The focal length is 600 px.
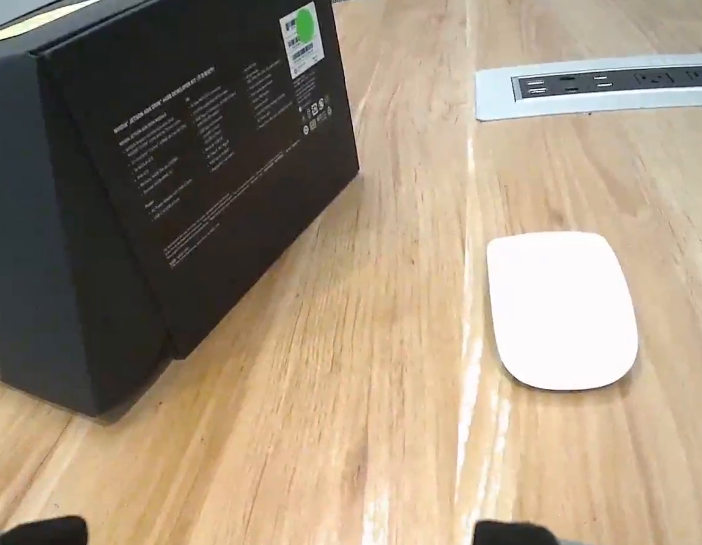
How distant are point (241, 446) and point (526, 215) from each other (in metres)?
0.211

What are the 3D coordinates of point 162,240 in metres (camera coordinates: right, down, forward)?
(-0.087, -0.018, 0.274)

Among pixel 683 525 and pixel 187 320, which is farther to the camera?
pixel 187 320

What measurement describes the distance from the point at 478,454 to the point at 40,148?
0.204 metres

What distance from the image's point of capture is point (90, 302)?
0.242 metres

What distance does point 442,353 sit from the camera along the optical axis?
0.879ft

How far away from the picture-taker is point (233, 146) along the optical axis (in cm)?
30.9

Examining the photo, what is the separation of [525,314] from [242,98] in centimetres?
17.6

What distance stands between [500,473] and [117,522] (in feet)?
0.492

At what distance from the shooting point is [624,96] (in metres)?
0.472

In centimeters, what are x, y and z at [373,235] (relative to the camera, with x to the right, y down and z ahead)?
(1.4, -2.4, 36.3)

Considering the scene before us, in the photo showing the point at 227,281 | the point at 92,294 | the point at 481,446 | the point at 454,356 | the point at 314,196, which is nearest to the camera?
the point at 481,446

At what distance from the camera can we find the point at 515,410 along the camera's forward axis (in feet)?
0.767

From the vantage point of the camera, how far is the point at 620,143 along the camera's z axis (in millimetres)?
406

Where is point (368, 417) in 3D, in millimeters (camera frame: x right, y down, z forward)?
(9, 58, 243)

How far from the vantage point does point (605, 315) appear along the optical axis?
0.258 m

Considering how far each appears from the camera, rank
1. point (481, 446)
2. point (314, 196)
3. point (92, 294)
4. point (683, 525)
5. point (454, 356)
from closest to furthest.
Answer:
1. point (683, 525)
2. point (481, 446)
3. point (92, 294)
4. point (454, 356)
5. point (314, 196)

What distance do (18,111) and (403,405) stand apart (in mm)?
194

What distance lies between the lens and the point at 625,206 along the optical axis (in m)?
0.342

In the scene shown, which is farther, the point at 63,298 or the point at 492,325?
the point at 492,325

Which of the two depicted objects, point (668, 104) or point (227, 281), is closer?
point (227, 281)

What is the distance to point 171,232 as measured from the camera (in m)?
0.279

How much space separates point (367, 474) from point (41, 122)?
0.182 m
